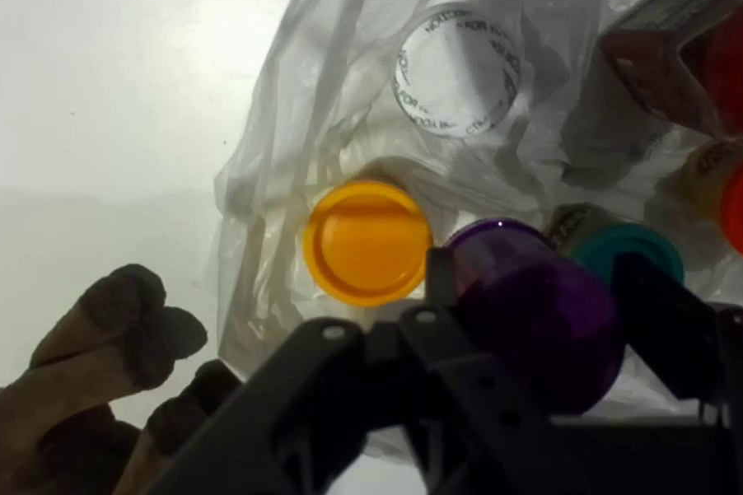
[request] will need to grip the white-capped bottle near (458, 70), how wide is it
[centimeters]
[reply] I'd say 4.0 centimeters.
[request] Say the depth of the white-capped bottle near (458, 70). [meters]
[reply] 0.189 meters, roughly.
